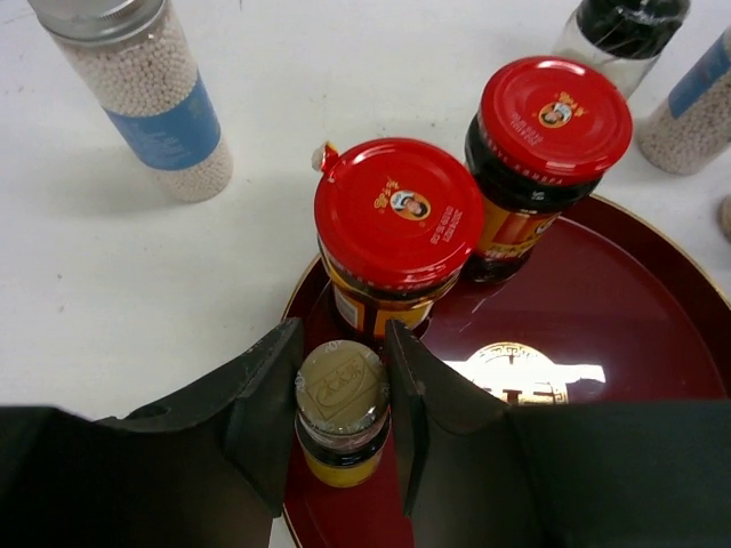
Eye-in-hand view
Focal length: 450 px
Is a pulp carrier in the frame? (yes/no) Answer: No.
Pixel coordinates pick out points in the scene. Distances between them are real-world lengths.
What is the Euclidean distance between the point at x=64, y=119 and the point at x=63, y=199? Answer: 7.5 centimeters.
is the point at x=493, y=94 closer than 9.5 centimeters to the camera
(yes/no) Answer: No.
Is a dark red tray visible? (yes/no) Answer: Yes.
